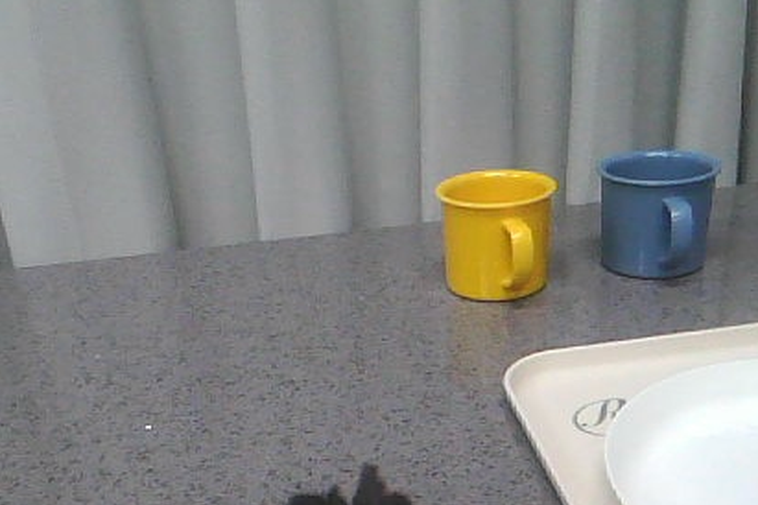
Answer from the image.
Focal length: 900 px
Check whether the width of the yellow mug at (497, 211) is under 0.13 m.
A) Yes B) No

A

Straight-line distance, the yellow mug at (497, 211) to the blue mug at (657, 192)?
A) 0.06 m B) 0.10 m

B

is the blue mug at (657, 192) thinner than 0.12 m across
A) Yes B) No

A

